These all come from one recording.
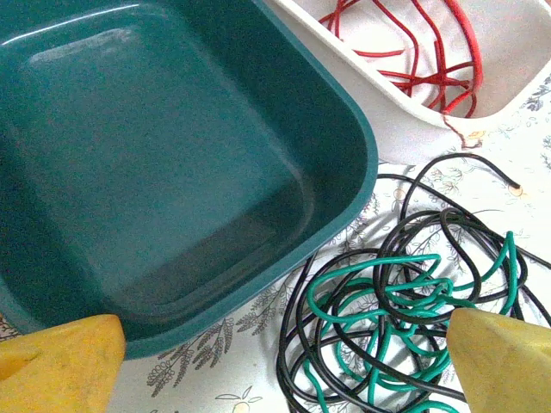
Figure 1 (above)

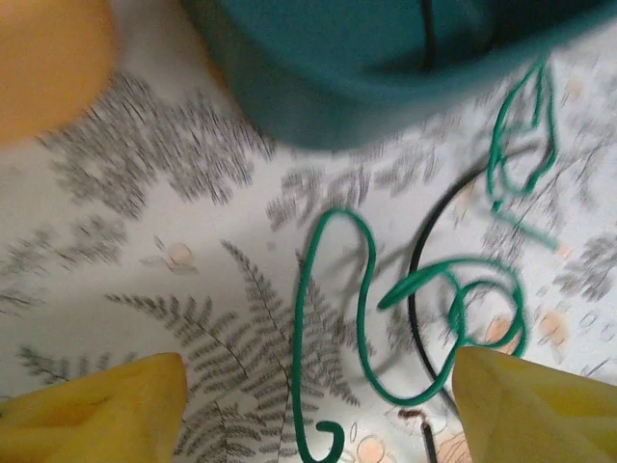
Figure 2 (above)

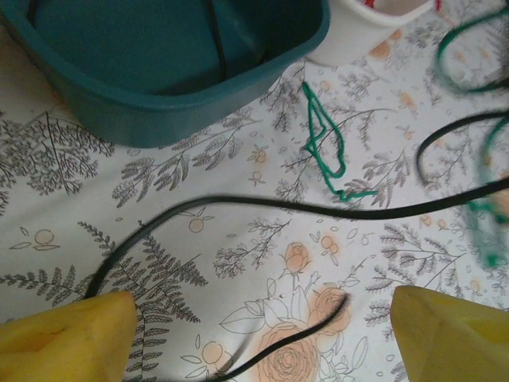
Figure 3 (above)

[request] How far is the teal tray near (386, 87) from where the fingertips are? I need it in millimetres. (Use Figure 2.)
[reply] ~72 mm
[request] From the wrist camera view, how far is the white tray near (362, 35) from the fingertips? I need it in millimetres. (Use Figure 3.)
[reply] ~205 mm
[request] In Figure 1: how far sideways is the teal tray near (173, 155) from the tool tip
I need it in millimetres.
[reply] left 67 mm
